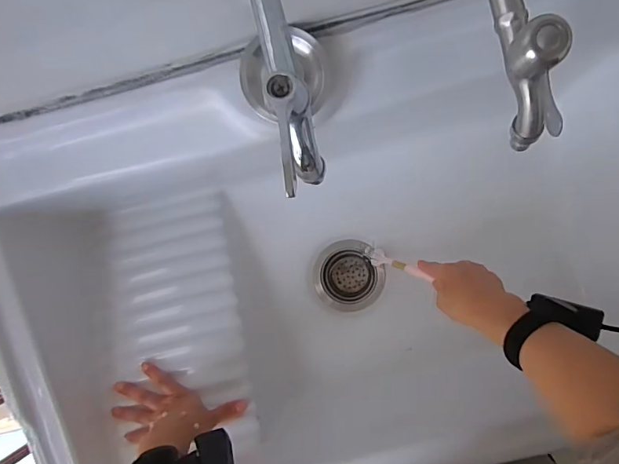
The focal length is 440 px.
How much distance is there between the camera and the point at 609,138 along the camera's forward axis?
48.6 cm

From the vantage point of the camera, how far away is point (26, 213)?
567mm

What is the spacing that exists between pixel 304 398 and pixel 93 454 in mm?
273

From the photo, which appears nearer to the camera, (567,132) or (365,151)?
(567,132)

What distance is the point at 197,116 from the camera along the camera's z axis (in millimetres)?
523

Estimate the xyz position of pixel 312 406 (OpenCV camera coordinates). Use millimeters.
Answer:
(6, 253, 628)

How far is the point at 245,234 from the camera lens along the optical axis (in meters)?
0.65

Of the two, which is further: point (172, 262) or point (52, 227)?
point (172, 262)

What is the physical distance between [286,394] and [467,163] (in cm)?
41.0

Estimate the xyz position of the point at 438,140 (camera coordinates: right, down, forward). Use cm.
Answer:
(17.9, -12.5, 60.7)

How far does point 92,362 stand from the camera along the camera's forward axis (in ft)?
2.01

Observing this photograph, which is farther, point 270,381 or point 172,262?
point 172,262

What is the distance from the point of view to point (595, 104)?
490 millimetres

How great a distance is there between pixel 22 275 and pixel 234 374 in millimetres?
274

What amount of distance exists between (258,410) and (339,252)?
0.25 meters

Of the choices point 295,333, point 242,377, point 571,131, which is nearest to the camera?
point 571,131

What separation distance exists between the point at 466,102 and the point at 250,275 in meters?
0.37

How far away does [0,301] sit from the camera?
0.55 m

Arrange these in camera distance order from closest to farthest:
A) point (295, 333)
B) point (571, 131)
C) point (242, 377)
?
point (571, 131)
point (242, 377)
point (295, 333)

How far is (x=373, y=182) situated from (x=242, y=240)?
20.6 cm

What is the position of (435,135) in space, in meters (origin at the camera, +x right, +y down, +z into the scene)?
(0.174, -0.131, 0.606)

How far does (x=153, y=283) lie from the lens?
2.350 ft

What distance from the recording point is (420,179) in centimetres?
63.7
